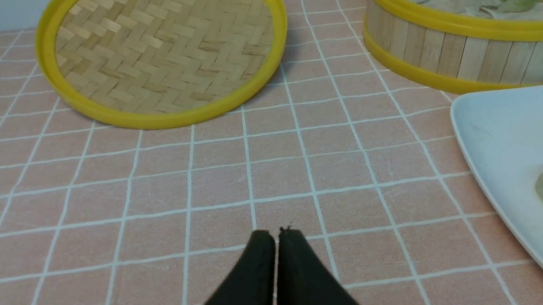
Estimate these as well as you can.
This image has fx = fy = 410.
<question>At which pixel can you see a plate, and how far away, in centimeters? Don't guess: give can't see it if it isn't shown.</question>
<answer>500,138, 33 cm</answer>
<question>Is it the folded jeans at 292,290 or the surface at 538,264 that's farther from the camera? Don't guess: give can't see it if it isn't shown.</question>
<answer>can't see it</answer>
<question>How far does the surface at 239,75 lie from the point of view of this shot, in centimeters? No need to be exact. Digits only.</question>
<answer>42</answer>
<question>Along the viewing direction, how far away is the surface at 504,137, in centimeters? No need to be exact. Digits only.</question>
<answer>33</answer>
